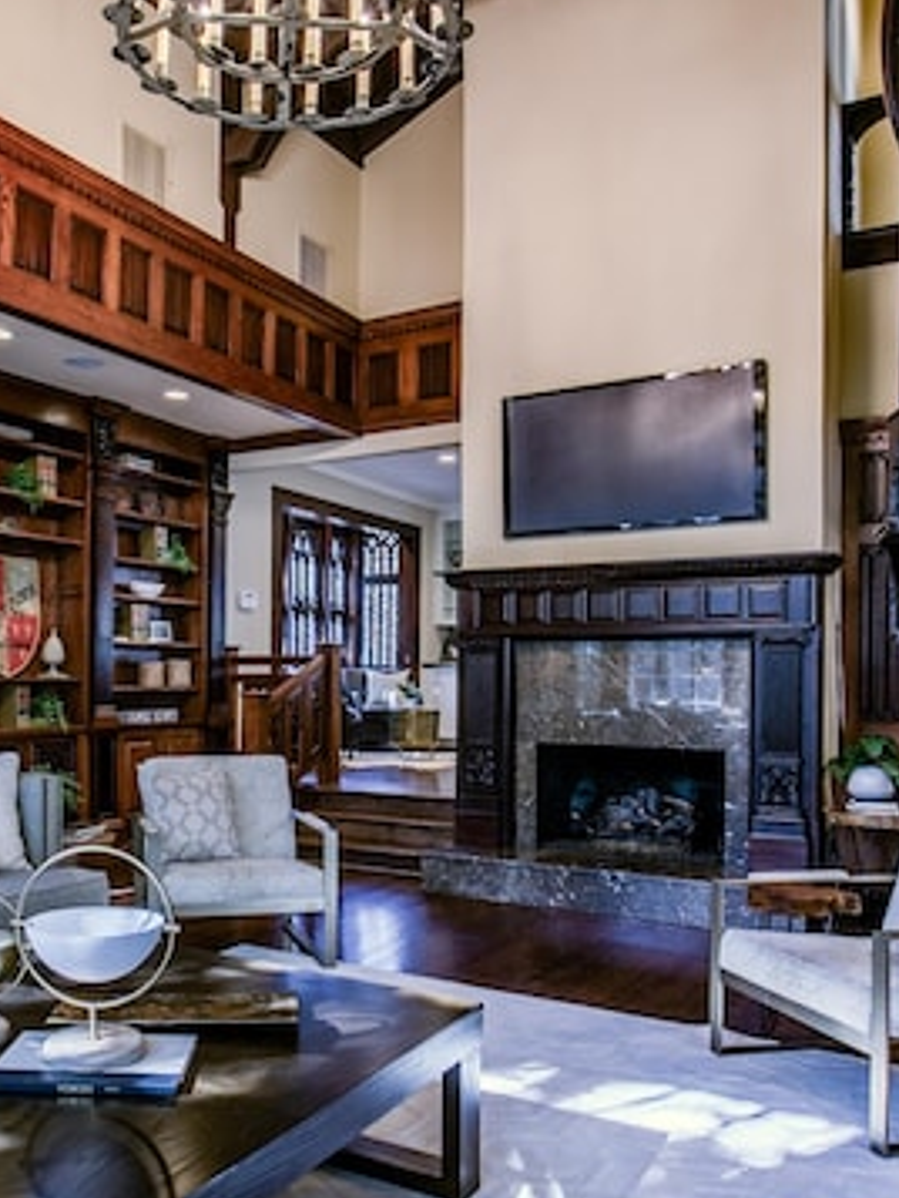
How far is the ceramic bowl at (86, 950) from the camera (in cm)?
198.6
